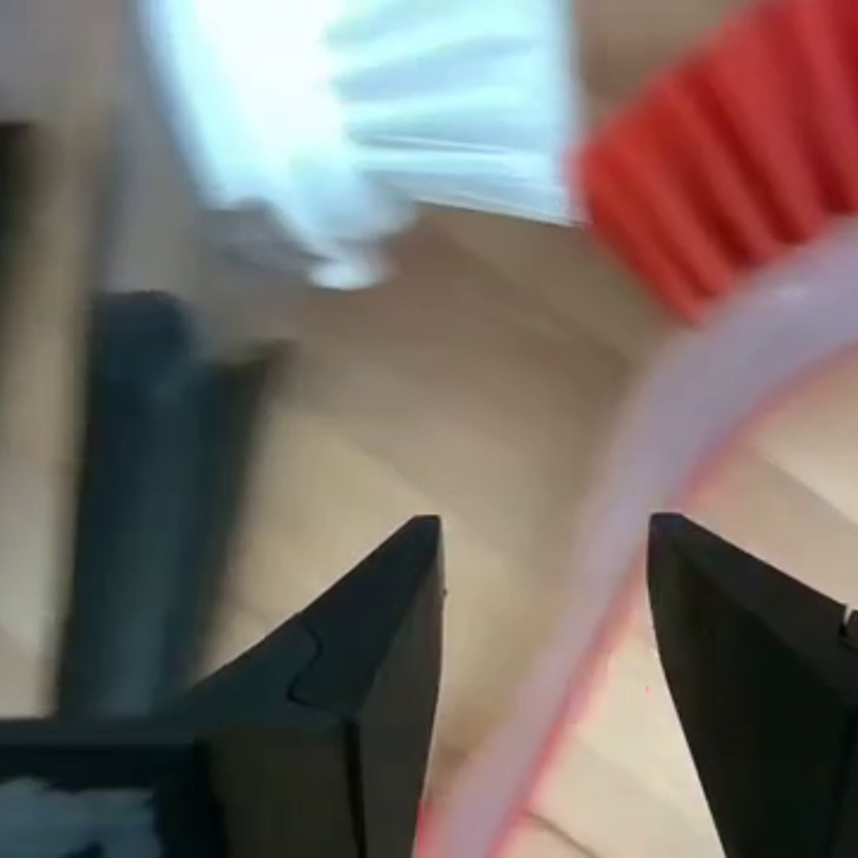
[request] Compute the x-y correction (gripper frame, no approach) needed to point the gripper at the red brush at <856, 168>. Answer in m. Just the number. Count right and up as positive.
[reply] [0.04, 0.05]
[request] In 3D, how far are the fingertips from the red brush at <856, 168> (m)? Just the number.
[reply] 0.07
